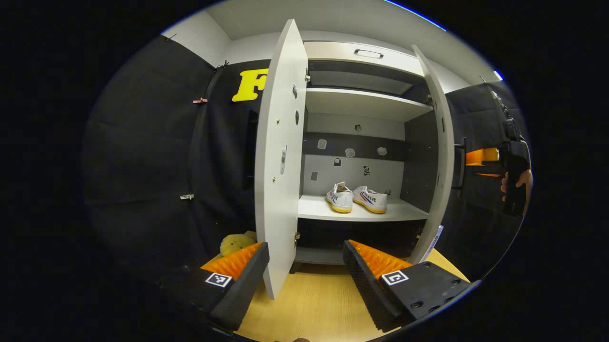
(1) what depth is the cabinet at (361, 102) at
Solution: The camera is 500 millimetres from the cabinet at (361, 102).
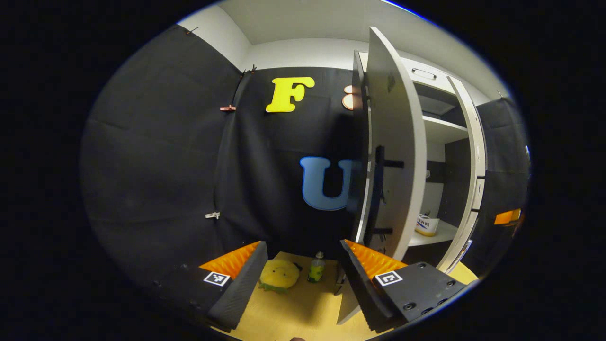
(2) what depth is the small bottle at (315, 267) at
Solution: The camera is 495 millimetres from the small bottle at (315, 267).
